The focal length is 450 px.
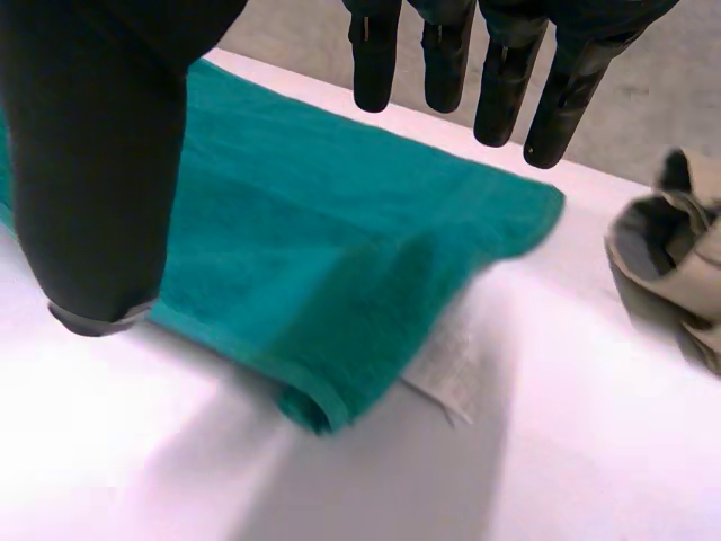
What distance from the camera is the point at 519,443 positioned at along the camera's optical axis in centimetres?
18.5

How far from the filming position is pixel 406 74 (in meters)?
0.668

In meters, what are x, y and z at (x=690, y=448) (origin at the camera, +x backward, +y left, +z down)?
(-0.205, -0.155, 0.084)

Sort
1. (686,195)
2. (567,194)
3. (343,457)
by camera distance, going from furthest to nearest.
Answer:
(567,194) > (686,195) > (343,457)

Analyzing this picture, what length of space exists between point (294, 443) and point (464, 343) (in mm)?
105

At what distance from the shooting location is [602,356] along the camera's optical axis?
24.4cm

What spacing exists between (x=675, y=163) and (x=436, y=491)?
1.082ft

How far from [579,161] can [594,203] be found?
183 mm

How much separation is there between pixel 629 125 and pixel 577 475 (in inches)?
21.95

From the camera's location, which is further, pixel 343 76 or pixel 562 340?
pixel 343 76

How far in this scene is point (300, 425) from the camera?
16.9cm

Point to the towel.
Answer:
(317, 215)

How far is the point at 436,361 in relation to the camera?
0.213 m

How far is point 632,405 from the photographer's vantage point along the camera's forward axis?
0.715 feet

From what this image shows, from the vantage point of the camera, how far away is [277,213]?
0.288 meters

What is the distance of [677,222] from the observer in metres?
0.362

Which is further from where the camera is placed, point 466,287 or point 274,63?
point 274,63

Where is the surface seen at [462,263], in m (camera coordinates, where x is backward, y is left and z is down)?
(-0.285, -0.068, -0.002)
